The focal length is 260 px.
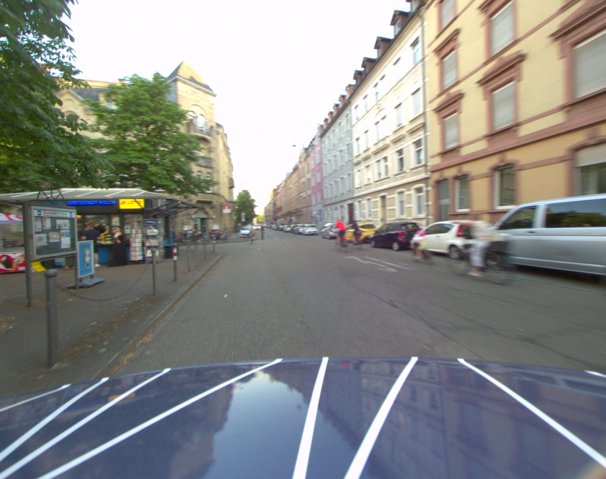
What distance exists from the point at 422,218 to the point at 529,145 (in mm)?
7988

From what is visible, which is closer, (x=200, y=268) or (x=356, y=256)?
(x=200, y=268)

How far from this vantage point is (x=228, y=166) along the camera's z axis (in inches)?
1648

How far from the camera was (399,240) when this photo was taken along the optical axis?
12.8 metres

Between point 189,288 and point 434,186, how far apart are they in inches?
599

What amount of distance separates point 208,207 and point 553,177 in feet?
98.1

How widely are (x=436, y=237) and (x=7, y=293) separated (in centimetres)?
1365

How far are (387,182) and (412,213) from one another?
15.4 feet

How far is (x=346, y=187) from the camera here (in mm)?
32364

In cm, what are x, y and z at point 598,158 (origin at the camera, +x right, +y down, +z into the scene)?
(1018, -276, 801)

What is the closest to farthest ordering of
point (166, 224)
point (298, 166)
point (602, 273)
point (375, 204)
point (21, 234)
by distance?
point (602, 273)
point (21, 234)
point (166, 224)
point (375, 204)
point (298, 166)

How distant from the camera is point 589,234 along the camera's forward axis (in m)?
4.88

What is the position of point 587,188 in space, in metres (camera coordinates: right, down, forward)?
(10.55, -1.89, 8.72)

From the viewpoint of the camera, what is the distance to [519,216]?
650cm

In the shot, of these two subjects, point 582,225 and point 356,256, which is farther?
point 356,256

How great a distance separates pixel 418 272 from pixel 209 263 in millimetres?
8530

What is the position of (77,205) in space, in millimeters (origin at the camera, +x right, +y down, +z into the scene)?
(-8572, -1345, 10933)

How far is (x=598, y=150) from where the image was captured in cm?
798

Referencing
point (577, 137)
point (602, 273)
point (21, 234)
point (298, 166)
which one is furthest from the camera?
point (298, 166)

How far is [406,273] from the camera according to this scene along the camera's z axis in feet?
26.3

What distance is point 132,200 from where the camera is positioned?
10253mm

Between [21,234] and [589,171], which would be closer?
[21,234]

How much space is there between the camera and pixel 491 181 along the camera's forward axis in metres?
12.0
